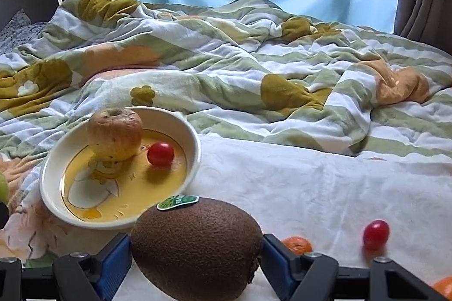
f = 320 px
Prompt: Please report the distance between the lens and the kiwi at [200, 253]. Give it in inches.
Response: 4.5

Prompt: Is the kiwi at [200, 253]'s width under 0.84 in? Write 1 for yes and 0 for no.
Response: 0

